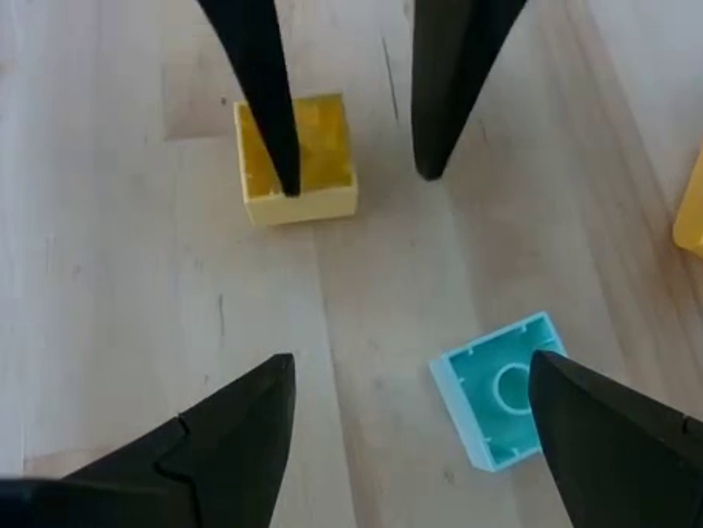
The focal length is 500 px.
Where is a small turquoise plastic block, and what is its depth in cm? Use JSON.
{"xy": [500, 387], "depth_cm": 13.2}
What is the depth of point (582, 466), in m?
0.084
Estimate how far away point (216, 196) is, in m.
0.160
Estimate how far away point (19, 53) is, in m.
0.167
